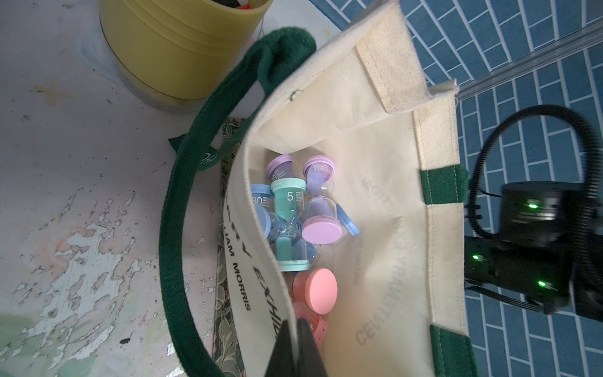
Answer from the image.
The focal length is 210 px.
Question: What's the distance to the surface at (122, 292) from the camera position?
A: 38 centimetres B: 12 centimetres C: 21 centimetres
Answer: C

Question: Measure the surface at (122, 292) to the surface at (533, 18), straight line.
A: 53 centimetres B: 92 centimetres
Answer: B

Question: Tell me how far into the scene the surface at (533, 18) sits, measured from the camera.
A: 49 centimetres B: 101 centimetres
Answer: A

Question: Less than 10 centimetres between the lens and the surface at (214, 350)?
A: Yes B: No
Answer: B

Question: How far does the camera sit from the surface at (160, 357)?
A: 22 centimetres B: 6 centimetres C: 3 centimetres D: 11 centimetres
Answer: A

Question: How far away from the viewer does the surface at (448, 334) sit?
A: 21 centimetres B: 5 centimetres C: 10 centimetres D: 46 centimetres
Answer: A

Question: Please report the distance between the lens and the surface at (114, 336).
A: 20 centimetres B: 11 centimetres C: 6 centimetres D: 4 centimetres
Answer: A

